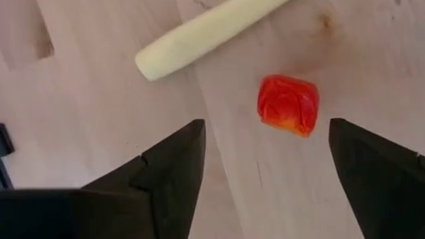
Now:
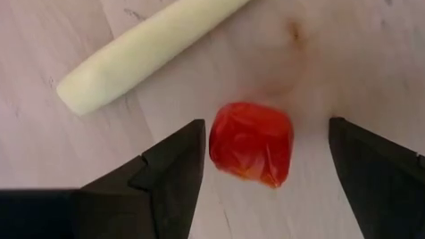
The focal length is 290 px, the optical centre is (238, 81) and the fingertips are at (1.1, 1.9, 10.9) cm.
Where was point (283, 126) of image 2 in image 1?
[312, 93]
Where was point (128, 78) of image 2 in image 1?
[195, 53]
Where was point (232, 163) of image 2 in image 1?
[273, 116]
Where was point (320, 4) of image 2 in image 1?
[346, 2]
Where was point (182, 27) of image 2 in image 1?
[241, 15]
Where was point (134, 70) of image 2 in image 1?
[200, 47]
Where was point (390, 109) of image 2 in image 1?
[394, 86]
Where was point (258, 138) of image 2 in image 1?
[294, 99]
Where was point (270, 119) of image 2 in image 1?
[303, 86]
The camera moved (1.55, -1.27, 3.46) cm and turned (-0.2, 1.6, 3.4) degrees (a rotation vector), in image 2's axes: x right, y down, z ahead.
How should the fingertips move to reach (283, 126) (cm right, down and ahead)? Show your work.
In image 1: (312, 93)
Lens distortion: small
Corrected for the turn = (312, 93) rotated by (0.2, -1.6, -3.4) degrees = (304, 88)
Disparity in y = 88 − 126 = -38 px
Pixels from centre = 88 − 81 = 7 px
Depth = (focal length × move down − pixels from centre × move ahead) ÷ disparity = (290 × (-1.27) − 7 × 3.46) ÷ (-38) = (-368.3 − 24.22) ÷ (-38) = -392.52 ÷ (-38) = 10.3 cm
Right of the camera = (x − centre x) × depth ÷ focal length = (283 − 238) × 10.3 ÷ 290 = 1.6 cm
Down from the camera = (y − centre y) × depth ÷ focal length = (126 − 81) × 10.3 ÷ 290 = 1.6 cm
Offset = (right, down, depth) − fingertips = (1.6, 1.6, 10.3) − (1.1, 1.9, 10.9) = (0.5, -0.3, -0.6) cm
Between the fingers? yes
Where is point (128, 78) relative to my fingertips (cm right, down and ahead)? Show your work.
In image 1: (195, 53)
Lens distortion: small
Corrected for the turn = (195, 53) rotated by (0.2, -1.6, -3.4) degrees = (185, 55)
Disparity in x = 185 − 128 = 57 px
Pixels from centre = 185 − 238 = -53 px
Depth = (focal length × move right − pixels from centre × move ahead) ÷ disparity = (290 × 1.55 − (-53) × 3.46) ÷ 57 = (449.5 − (-183.38)) ÷ 57 = 632.88 ÷ 57 = 11.1 cm
Right of the camera = (x − centre x) × depth ÷ focal length = (128 − 238) × 11.1 ÷ 290 = -4.2 cm
Down from the camera = (y − centre y) × depth ÷ focal length = (78 − 81) × 11.1 ÷ 290 = -0.1 cm
Offset = (right, down, depth) − fingertips = (-4.2, -0.1, 11.1) − (1.1, 1.9, 10.9) = (-5.3, -2.0, 0.2) cm
Between the fingers? no
